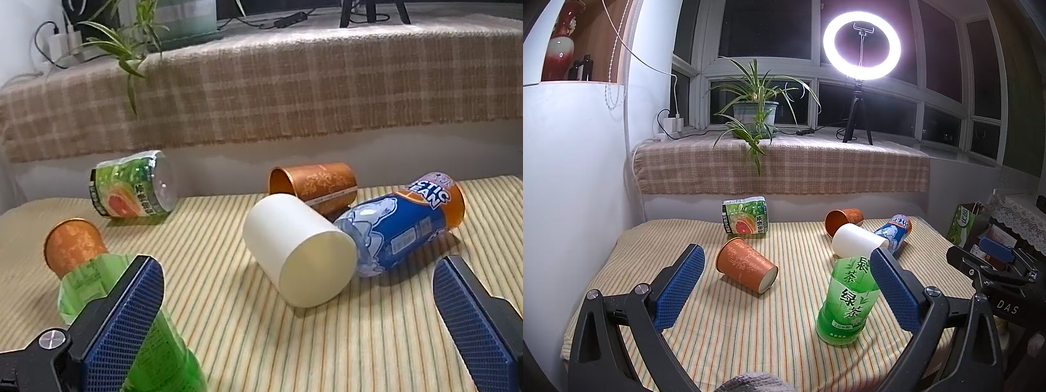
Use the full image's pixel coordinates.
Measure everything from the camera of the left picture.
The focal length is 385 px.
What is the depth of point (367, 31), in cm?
48.7
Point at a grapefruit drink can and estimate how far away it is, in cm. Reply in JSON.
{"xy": [135, 188], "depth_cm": 42.9}
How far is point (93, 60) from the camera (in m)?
0.709
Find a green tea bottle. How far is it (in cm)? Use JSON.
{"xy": [165, 376], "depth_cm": 18.7}
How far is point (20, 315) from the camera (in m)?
0.297
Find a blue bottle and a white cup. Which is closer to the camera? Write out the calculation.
Blue bottle: at (400, 230), depth ≈ 31.6 cm
White cup: at (300, 257), depth ≈ 28.5 cm
Comparison: 28.5 < 31.6
Closer to the camera: white cup
